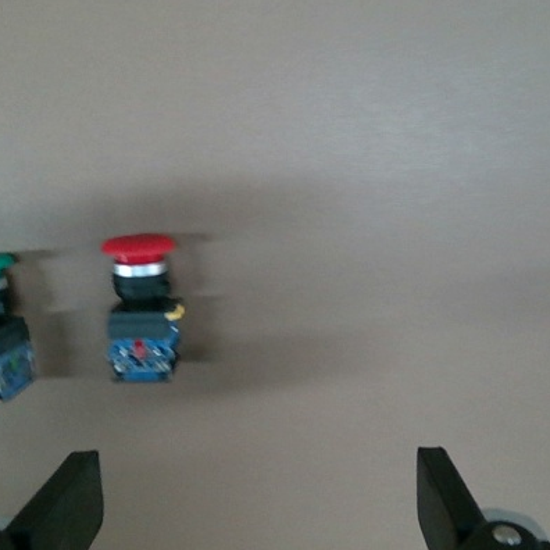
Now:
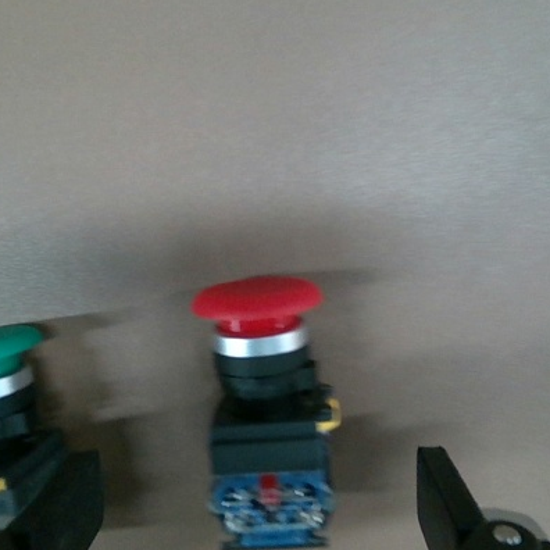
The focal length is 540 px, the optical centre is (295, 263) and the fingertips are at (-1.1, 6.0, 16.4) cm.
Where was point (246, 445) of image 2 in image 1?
[127, 324]
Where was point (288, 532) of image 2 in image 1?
[148, 373]
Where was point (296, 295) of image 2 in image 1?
[161, 243]
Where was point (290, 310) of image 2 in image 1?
[156, 251]
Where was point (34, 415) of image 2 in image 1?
[8, 305]
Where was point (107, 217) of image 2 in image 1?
[55, 192]
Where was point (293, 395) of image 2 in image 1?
[156, 299]
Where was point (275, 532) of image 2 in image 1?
[141, 373]
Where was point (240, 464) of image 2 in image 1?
[124, 334]
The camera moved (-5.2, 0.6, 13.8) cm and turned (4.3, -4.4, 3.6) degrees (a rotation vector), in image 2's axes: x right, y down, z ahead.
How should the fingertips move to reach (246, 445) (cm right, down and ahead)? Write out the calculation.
Same point in image 1: (127, 324)
Lens distortion: small
With the camera's turn undone = (127, 324) rotated by (-4.3, 4.4, -3.6) degrees = (175, 373)
Parallax in y = 373 - 445 = -72 px
Pixels from centre = 373 - 263 = 110 px
Depth = (focal length * move down - pixels from centre * move ahead) / parallax = (540 * 0.6 - 110 * 13.8) / (-72) = (324 - 1518) / (-72) = -1194 / (-72) = 16.6 cm
Right of the camera = (x - centre x) * depth / focal length = (246 - 295) * 16.6 / 540 = -1.5 cm
Down from the camera = (y - centre y) * depth / focal length = (445 - 263) * 16.6 / 540 = 5.6 cm
From the fingertips = (right, down, depth) - fingertips = (-1.5, 5.6, 16.6) - (-1.1, 6.0, 16.4) = (-0.4, -0.4, 0.2) cm
Is that point where the fingertips would close? yes
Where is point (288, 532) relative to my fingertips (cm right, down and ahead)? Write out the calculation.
Same point in image 1: (148, 373)
Lens distortion: small
With the camera's turn undone = (148, 373) rotated by (-4.3, 4.4, -3.6) degrees = (198, 421)
Parallax in y = 421 - 532 = -111 px
Pixels from centre = 421 - 263 = 158 px
Depth = (focal length * move down - pixels from centre * move ahead) / parallax = (540 * 0.6 - 158 * 13.8) / (-111) = (324 - 2180.4) / (-111) = -1856.4 / (-111) = 16.7 cm
Right of the camera = (x - centre x) * depth / focal length = (288 - 295) * 16.7 / 540 = -0.2 cm
Down from the camera = (y - centre y) * depth / focal length = (532 - 263) * 16.7 / 540 = 8.3 cm
From the fingertips = (right, down, depth) - fingertips = (-0.2, 8.3, 16.7) - (-1.1, 6.0, 16.4) = (0.9, 2.3, 0.3) cm
Is that point where the fingertips would close? no
